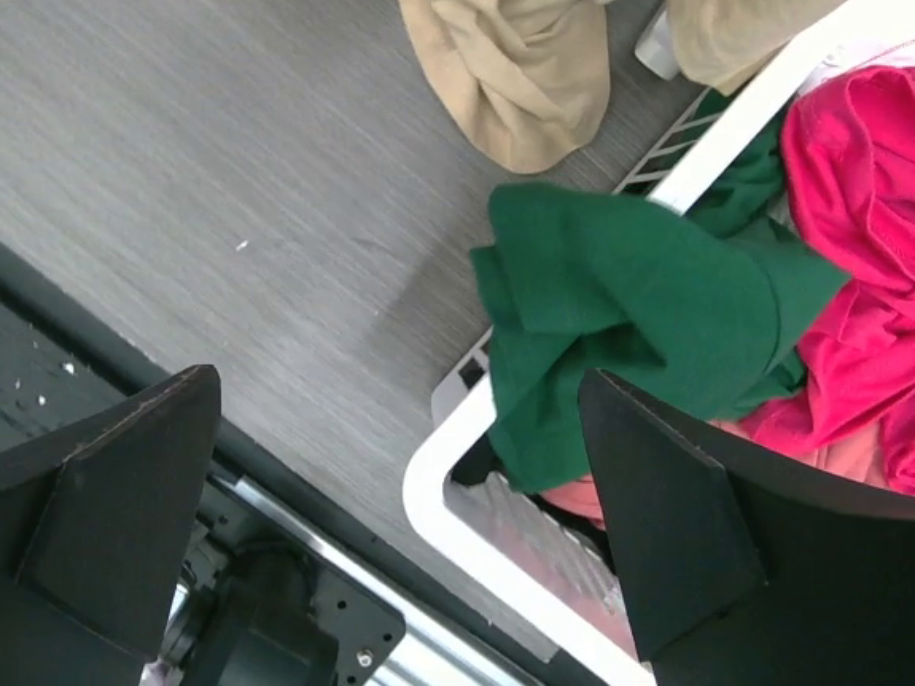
Are my finger tips less than 4 in off from the t-shirt at (868, 209)? Answer: No
